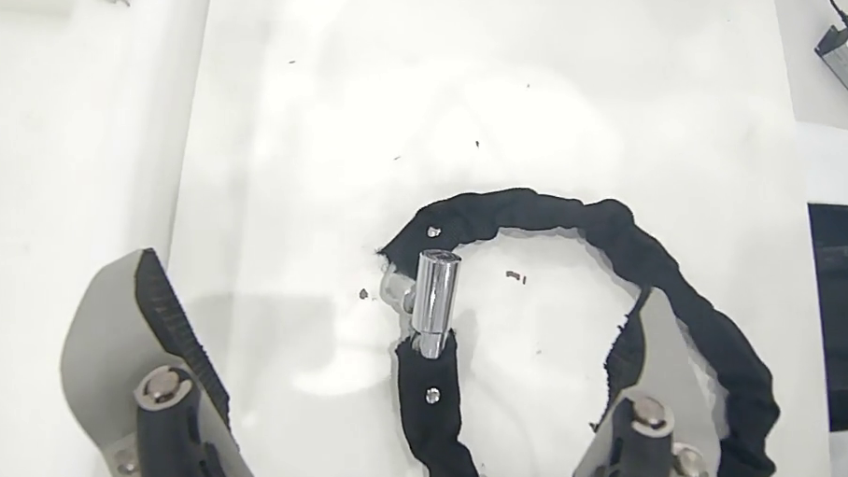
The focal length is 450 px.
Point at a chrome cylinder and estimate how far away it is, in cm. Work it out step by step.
Pixel: (436, 264)
Endpoints: (424, 356), (441, 251)
Apparent size = √((441 - 424)² + (356 - 251)²) = 106 px
True size ≈ 4.9 cm
Distance from the camera = focal length · true size / apparent size = 450 · 4.9 / 106 = 20.8 cm
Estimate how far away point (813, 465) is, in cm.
25.6
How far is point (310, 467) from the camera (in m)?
0.215
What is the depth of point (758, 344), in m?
0.263
